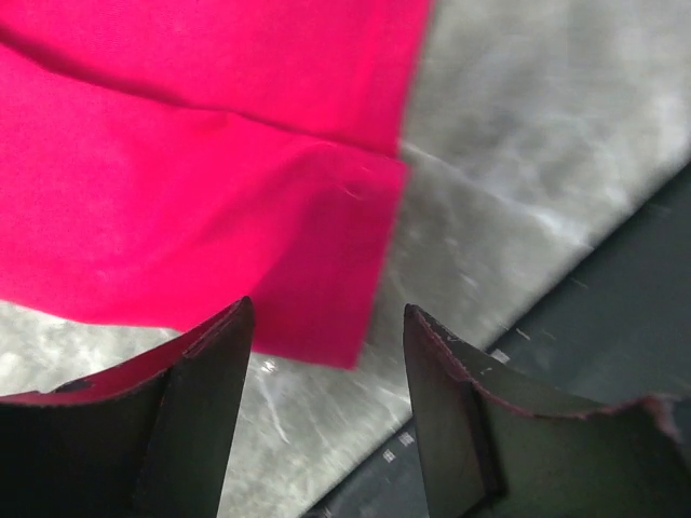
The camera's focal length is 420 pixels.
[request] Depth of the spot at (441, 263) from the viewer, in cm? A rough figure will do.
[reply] Approx. 16 centimeters.
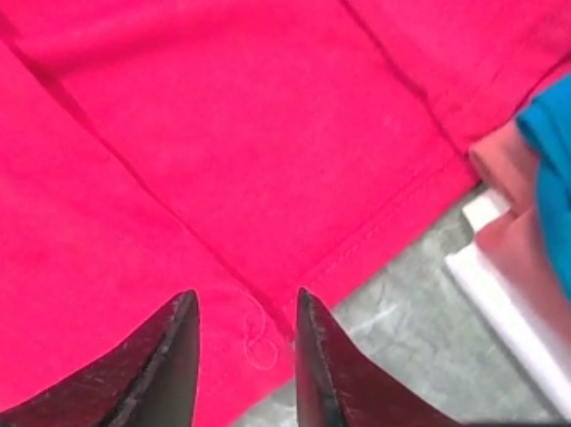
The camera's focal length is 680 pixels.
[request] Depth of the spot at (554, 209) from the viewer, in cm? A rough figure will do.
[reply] Approx. 19 centimeters.
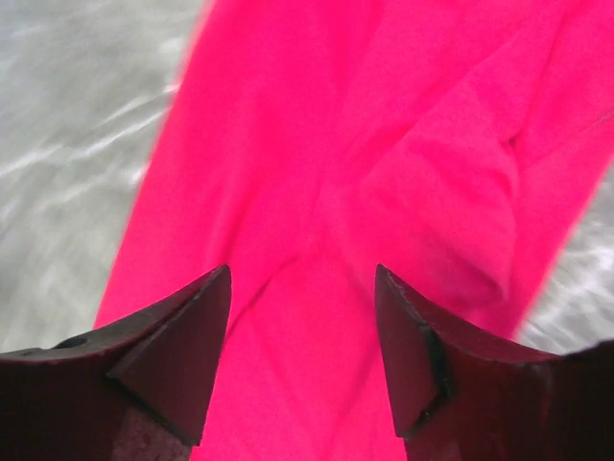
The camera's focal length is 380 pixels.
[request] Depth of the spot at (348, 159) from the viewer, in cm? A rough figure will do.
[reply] Approx. 19 centimeters.
